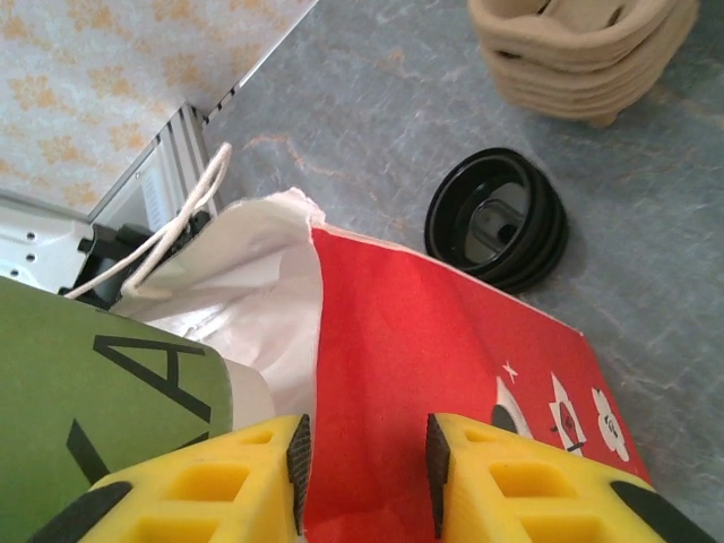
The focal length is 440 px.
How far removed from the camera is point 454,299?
5.66 inches

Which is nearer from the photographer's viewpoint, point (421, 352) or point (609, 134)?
point (421, 352)

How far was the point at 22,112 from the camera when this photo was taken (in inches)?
23.33

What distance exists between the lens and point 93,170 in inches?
27.61

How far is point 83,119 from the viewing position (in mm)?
631

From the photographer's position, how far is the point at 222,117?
1.972 ft

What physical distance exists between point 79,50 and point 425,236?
0.541 m

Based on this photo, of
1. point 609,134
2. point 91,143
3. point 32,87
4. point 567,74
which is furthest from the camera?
point 91,143

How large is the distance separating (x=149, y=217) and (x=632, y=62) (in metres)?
0.621

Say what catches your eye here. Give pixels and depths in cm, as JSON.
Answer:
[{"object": "loose black lids", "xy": [498, 221], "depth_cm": 28.7}]

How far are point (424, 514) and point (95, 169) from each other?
0.780 meters

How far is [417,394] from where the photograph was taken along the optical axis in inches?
4.34

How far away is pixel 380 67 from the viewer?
1.482 feet

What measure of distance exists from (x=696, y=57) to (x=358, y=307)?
1.047ft

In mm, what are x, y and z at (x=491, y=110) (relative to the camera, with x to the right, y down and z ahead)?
(104, -131, 367)

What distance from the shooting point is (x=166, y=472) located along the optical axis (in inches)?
2.59

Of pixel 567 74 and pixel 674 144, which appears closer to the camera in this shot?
pixel 567 74

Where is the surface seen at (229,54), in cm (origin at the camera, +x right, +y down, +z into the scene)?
(-19.9, -30.9, 63.7)
